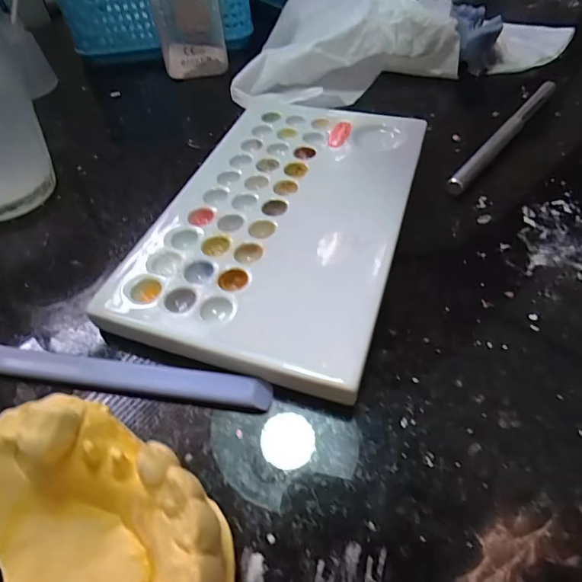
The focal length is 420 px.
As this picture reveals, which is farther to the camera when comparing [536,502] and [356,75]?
[356,75]

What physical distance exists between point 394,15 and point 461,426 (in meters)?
0.223

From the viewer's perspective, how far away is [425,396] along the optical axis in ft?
0.424

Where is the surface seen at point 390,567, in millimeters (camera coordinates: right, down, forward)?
(24, 66, 101)

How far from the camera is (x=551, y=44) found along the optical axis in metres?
0.281

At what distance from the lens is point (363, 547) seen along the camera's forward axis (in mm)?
104

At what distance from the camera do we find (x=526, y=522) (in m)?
0.106

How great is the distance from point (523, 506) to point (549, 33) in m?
0.315

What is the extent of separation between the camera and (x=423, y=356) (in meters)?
0.138

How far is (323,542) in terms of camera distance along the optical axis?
0.105 meters

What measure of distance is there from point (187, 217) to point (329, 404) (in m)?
0.095

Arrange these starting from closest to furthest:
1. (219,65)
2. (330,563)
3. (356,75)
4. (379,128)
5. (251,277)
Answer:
(330,563), (251,277), (379,128), (356,75), (219,65)

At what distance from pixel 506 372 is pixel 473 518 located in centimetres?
4.7

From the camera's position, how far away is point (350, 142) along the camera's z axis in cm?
20.1

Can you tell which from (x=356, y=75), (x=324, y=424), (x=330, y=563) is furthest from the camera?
(x=356, y=75)

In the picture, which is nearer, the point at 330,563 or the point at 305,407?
the point at 330,563

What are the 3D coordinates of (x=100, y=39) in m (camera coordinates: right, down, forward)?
(-0.130, -0.172, 0.290)

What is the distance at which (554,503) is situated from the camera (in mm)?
108

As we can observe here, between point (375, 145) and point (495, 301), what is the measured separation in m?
0.092

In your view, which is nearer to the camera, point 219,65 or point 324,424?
point 324,424

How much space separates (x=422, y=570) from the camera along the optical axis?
10.0 cm

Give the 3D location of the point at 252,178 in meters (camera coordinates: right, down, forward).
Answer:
(-0.017, -0.050, 0.188)

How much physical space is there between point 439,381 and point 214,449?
71 mm
